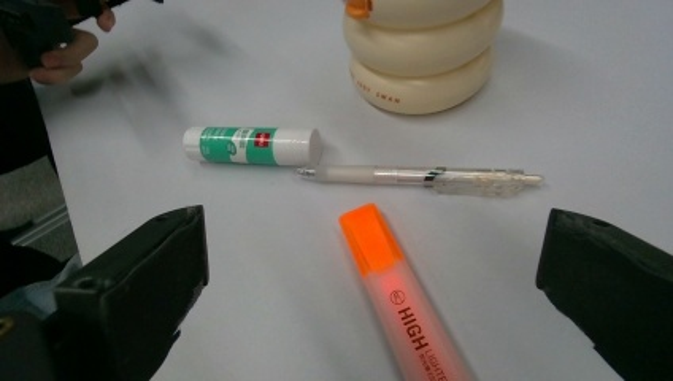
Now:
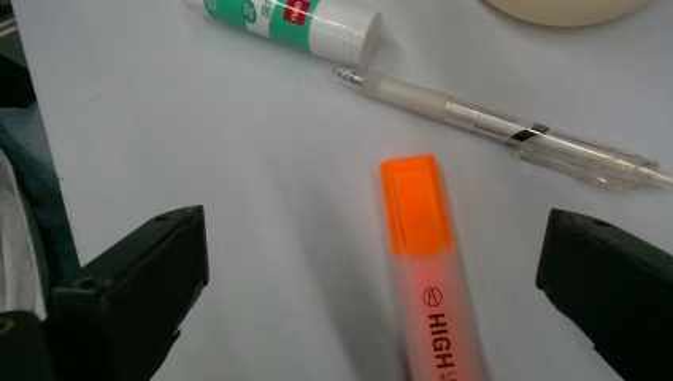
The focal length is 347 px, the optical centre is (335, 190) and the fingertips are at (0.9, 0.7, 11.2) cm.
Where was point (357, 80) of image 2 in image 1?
[311, 172]
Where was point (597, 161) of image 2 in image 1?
[485, 179]
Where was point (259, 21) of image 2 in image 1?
[238, 152]
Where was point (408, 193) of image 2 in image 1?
[361, 230]
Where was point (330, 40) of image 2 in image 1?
[288, 152]
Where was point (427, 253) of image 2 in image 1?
[385, 267]
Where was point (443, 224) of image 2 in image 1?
[392, 245]
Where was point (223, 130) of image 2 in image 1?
[220, 230]
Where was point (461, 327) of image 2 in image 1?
[426, 315]
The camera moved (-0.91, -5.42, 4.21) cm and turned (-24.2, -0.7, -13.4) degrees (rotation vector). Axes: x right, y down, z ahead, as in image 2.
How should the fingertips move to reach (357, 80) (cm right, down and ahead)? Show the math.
Same point in image 1: (311, 172)
Lens distortion: small
Corrected for the turn = (311, 172) rotated by (24.2, 0.7, 13.4) degrees = (337, 8)
Shift in y = 8 - 80 = -72 px
Pixels from centre = 8 - 190 = -182 px
Depth = (focal length * move down - pixels from centre * move ahead) / shift = (347 * (-5.42) - (-182) * 4.21) / (-72) = (-1880.74 - (-766.22)) / (-72) = -1114.52 / (-72) = 15.5 cm
Right of the camera = (x - centre x) * depth / focal length = (357 - 335) * 15.5 / 347 = 1.0 cm
Down from the camera = (y - centre y) * depth / focal length = (80 - 190) * 15.5 / 347 = -4.9 cm
Offset = (right, down, depth) - fingertips = (1.0, -4.9, 15.5) - (0.9, 0.7, 11.2) = (0.1, -5.6, 4.3) cm
Would closing now pinch that exact spot? no
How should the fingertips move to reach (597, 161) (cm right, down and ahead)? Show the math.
Same point in image 1: (485, 179)
Lens distortion: small
Corrected for the turn = (485, 179) rotated by (24.2, 0.7, 13.4) degrees = (520, 63)
Shift in y = 63 - 161 = -98 px
Pixels from centre = 63 - 190 = -127 px
Depth = (focal length * move down - pixels from centre * move ahead) / shift = (347 * (-5.42) - (-127) * 4.21) / (-98) = (-1880.74 - (-534.67)) / (-98) = -1346.07 / (-98) = 13.7 cm
Right of the camera ~ 10.5 cm
Down from the camera ~ -1.2 cm
Offset = (right, down, depth) - fingertips = (10.5, -1.2, 13.7) - (0.9, 0.7, 11.2) = (9.6, -1.9, 2.5) cm
Would closing now pinch that exact spot? no
